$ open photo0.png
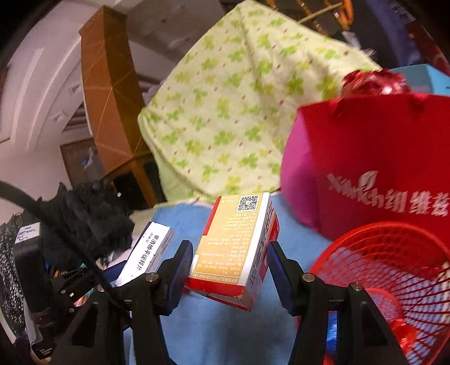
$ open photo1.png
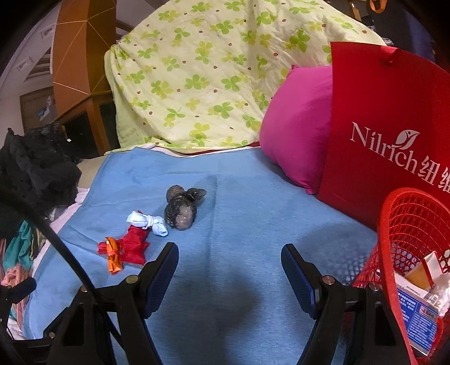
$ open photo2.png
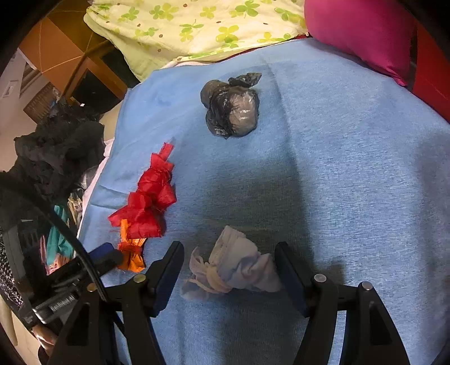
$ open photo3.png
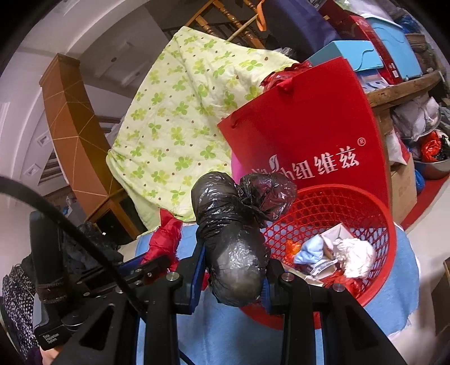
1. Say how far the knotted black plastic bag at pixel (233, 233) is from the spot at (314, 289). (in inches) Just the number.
2.2
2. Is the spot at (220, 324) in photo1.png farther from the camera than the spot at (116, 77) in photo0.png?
no
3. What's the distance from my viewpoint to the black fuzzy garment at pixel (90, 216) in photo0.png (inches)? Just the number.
24.1
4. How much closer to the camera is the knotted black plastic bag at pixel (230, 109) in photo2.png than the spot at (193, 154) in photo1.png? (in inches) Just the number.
22.5
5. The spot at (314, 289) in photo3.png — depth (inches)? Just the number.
2.8
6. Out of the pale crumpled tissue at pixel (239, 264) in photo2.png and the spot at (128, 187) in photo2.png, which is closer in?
pale crumpled tissue at pixel (239, 264) in photo2.png
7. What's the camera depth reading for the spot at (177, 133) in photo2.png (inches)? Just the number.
10.7
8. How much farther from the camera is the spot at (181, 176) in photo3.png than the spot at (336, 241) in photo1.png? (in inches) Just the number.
34.9
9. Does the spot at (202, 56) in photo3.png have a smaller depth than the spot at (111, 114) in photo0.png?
yes
